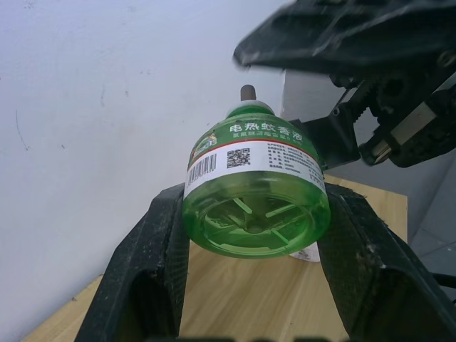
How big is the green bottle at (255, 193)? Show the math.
Physical span ≈ 4.5 cm
Edges: (198, 140), (309, 244)
Apparent span = √((309 - 198)² + (244 - 140)²) = 152 px
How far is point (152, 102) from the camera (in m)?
0.32
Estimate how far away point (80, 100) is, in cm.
24.4
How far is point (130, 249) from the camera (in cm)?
6.4
